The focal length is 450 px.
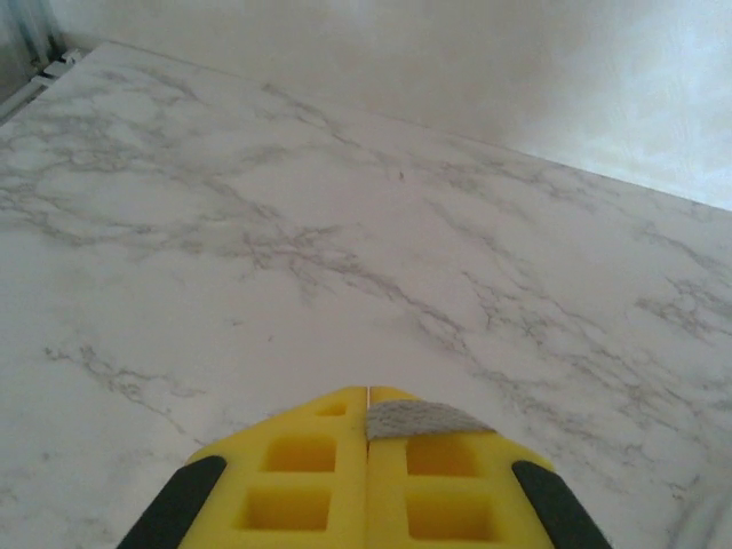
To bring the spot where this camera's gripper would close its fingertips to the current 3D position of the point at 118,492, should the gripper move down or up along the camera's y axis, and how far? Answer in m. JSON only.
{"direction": "down", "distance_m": 0.084}

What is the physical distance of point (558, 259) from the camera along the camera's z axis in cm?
39.2

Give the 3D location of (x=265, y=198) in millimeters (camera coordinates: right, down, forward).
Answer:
(-81, -61, 370)

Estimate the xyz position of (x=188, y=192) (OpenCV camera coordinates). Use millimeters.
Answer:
(-142, -64, 359)

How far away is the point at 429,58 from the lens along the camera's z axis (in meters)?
0.417

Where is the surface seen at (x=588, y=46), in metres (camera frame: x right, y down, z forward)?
(0.194, -0.196, 0.383)

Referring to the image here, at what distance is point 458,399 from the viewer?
29.6 cm

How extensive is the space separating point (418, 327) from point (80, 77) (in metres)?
0.393

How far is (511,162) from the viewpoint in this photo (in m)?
0.462

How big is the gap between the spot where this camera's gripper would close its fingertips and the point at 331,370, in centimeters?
20.1

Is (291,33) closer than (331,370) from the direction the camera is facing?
No

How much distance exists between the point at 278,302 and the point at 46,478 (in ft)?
0.523

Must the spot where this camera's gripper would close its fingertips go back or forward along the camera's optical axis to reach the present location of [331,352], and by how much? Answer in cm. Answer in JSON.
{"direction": "forward", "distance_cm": 20.4}

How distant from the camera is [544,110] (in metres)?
0.435

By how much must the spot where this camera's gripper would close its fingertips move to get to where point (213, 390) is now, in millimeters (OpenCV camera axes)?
(-92, 42, 174)

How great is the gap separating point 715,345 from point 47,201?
53.8 centimetres

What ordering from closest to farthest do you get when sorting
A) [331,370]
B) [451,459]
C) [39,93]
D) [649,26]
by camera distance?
[451,459], [331,370], [649,26], [39,93]

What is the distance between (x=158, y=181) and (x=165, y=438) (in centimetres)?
20.8

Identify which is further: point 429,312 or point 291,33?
point 291,33

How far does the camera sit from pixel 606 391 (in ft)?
1.051

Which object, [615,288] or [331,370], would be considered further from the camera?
[615,288]

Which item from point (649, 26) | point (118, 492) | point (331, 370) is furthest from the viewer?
point (649, 26)

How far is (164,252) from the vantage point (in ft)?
1.055

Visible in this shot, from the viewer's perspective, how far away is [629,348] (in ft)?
1.140

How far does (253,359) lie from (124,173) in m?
0.197

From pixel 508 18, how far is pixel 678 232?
0.271 m

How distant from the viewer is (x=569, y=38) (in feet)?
1.250
